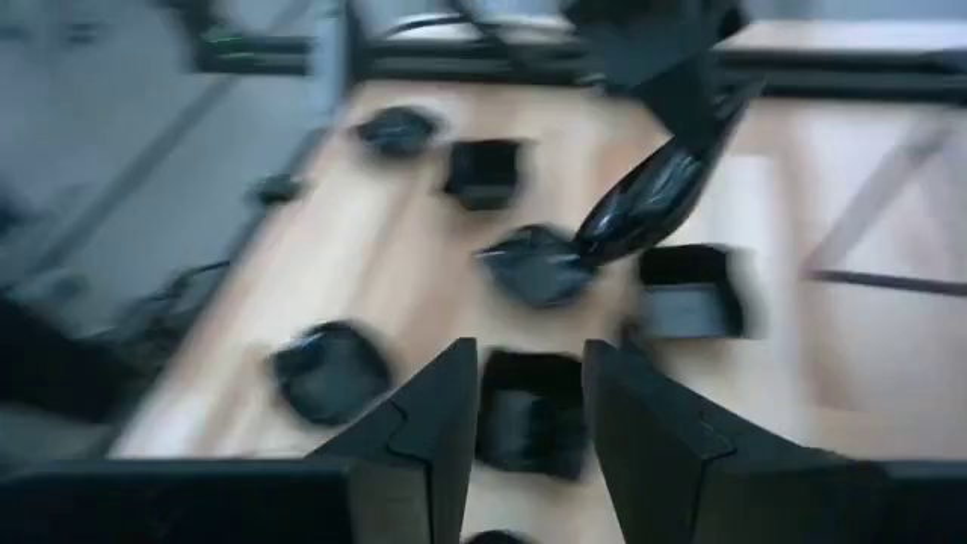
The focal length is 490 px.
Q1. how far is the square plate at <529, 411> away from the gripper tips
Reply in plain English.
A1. approx 26.2 centimeters

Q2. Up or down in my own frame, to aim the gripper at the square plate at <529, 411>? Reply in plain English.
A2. Shift down.

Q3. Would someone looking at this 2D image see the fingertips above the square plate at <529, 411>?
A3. Yes.

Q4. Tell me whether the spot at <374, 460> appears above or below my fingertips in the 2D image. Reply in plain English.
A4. The spot at <374, 460> appears below the fingertips in the 2D image.

